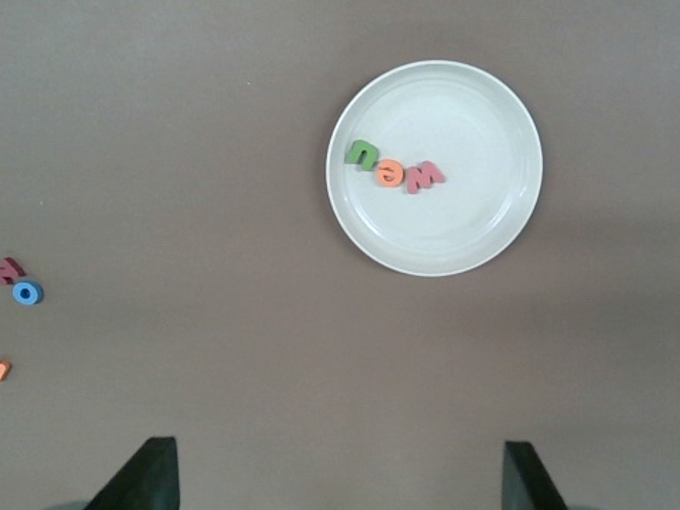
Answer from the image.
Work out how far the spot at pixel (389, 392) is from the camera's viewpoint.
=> 59.3 cm
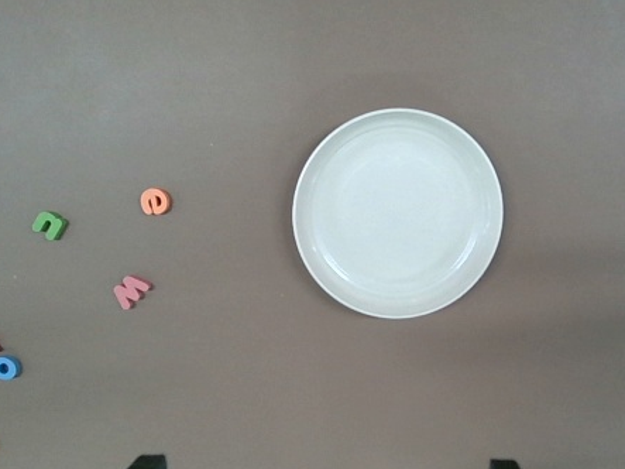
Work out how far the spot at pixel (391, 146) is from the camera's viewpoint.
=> 52.0 cm
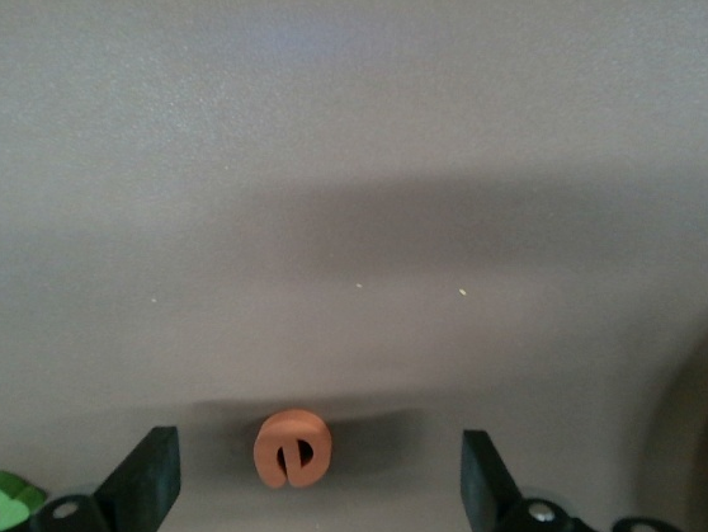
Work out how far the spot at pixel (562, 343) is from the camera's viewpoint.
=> 16.3 cm
